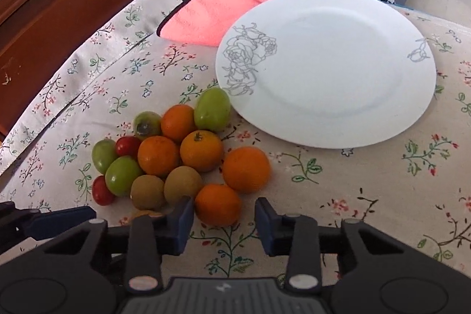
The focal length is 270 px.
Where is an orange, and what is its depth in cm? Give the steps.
Position in the image: (217, 204)
Edges: (218, 184), (218, 226)
Size in the image = 226 − 184 = 42 px
Real size ≈ 2.7 cm
Distance from the camera = focal length × real size ÷ size in the image = 270 × 2.7 ÷ 42 = 17.4 cm
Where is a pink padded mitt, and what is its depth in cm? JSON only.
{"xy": [205, 16], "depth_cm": 30.1}
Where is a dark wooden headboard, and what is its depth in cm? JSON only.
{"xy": [2, 60], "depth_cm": 26.6}
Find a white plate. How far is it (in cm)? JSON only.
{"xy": [329, 68], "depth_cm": 22.3}
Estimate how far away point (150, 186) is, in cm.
18.4
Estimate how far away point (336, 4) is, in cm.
25.6
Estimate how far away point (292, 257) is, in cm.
6.8
